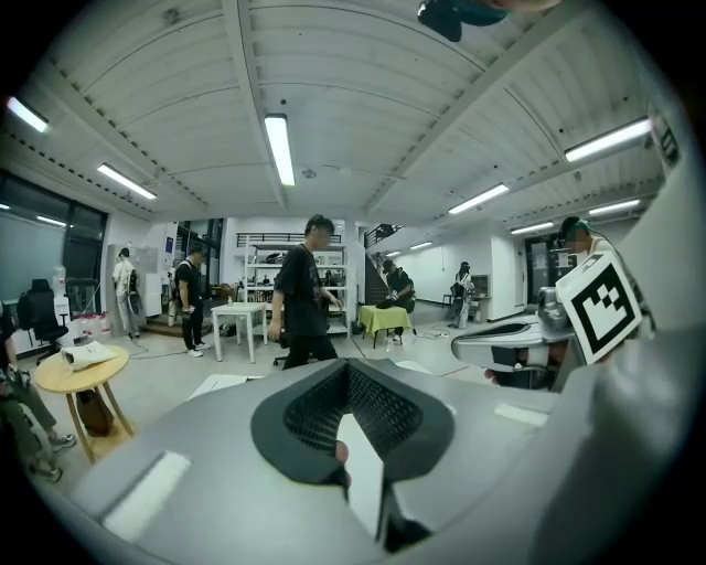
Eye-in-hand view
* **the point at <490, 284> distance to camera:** 369cm
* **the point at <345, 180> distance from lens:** 266cm
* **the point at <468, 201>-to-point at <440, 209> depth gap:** 127cm
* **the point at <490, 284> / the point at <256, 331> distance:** 570cm
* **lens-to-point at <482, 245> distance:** 391cm
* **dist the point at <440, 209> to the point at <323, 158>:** 300cm
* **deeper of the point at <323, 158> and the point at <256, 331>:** the point at <256, 331>
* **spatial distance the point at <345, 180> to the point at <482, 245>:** 410cm
